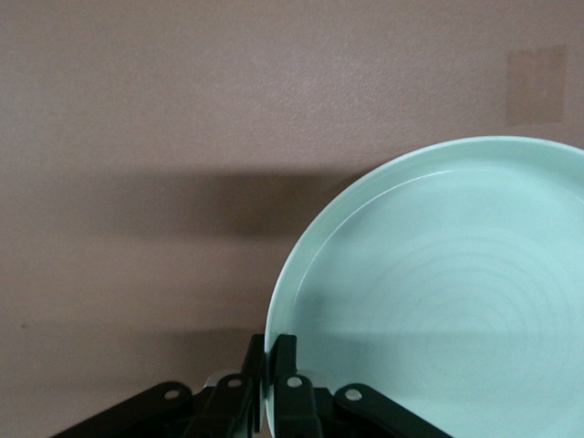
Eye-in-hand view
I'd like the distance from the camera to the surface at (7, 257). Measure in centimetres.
16.2 centimetres
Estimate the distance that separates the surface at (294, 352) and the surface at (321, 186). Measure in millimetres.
70 millimetres
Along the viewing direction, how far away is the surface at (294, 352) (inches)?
5.7 inches
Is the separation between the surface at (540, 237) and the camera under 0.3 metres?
yes
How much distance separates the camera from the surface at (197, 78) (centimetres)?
14.4 centimetres
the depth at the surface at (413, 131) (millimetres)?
145 millimetres
